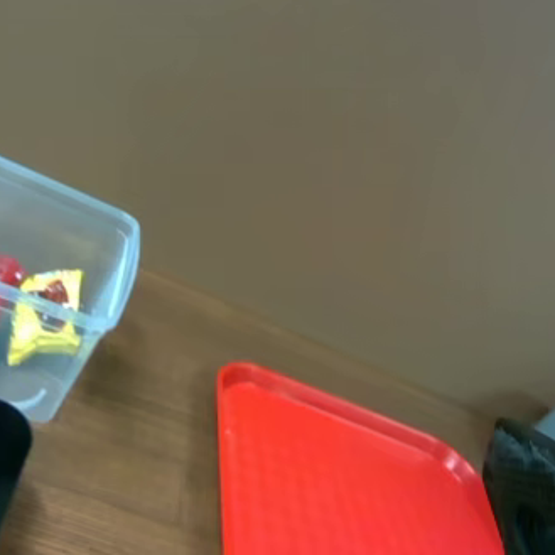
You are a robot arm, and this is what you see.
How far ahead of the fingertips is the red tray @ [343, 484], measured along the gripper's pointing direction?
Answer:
approximately 258 millimeters
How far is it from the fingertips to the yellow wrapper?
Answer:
approximately 251 millimeters
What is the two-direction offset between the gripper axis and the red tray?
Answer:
right 99 millimeters, down 307 millimeters
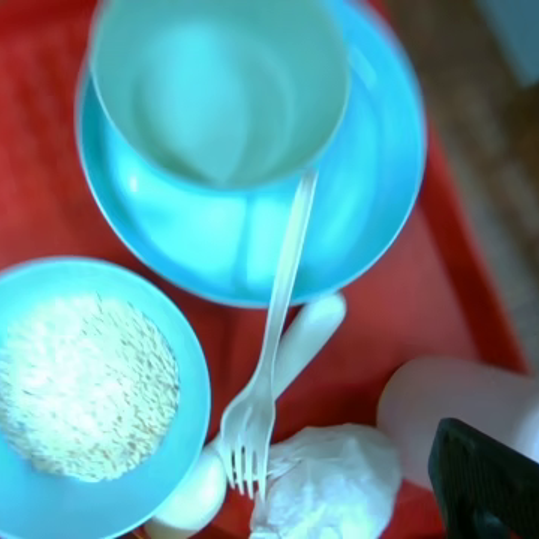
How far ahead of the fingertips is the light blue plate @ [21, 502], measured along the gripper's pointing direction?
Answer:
approximately 79 millimeters
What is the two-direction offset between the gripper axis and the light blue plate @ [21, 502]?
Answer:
left 80 millimeters, down 117 millimeters
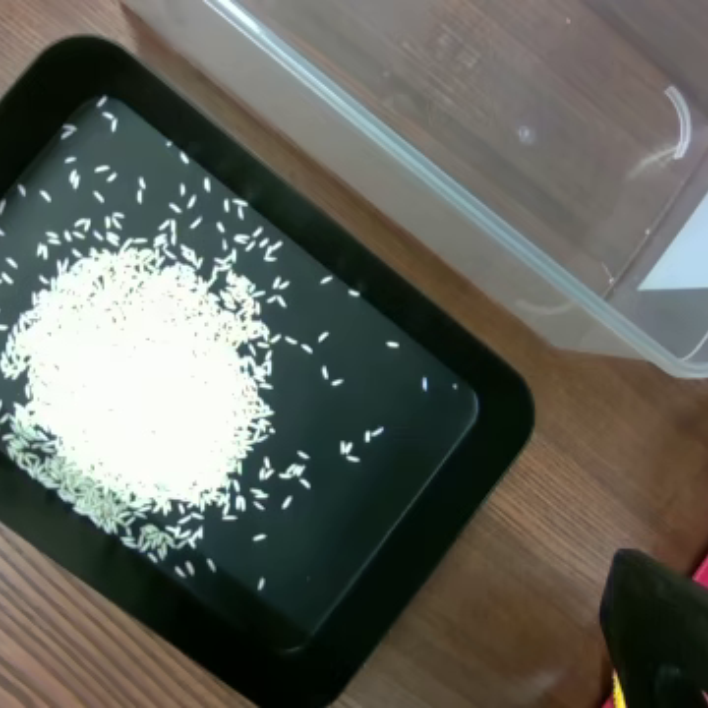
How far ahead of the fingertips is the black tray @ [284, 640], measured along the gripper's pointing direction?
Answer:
approximately 149 millimeters
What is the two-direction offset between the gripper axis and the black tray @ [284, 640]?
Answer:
left 8 millimeters, down 192 millimeters
